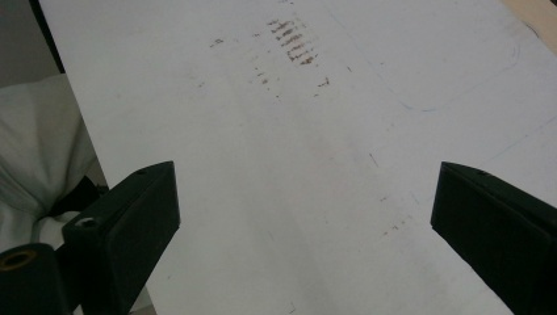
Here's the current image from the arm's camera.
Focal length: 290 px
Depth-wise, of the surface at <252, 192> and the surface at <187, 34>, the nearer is the surface at <252, 192>.
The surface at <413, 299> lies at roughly 24.3 centimetres from the camera.
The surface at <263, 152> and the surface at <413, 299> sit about 18.6 centimetres from each other.
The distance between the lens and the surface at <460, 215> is 8.2 centimetres.
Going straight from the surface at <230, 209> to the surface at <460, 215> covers 20.8 centimetres.
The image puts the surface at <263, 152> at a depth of 28.3 centimetres.
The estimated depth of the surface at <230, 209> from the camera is 26.4 centimetres.
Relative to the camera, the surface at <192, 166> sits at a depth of 27.6 centimetres.
